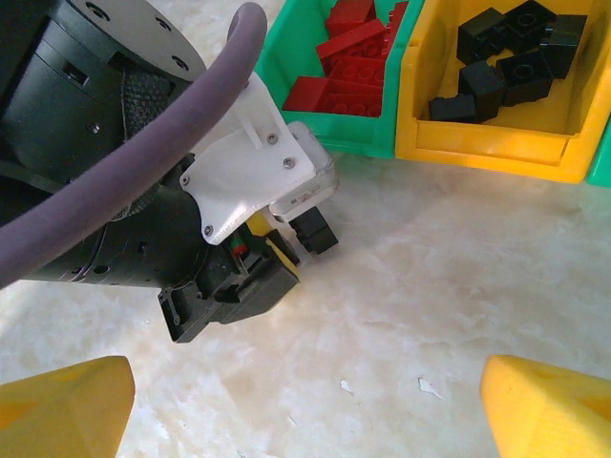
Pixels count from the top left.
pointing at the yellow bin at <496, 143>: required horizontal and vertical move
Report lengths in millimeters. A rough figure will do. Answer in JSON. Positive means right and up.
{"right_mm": 126, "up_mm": 19}
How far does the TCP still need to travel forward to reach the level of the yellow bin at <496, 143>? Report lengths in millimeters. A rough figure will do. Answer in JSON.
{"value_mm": 177}
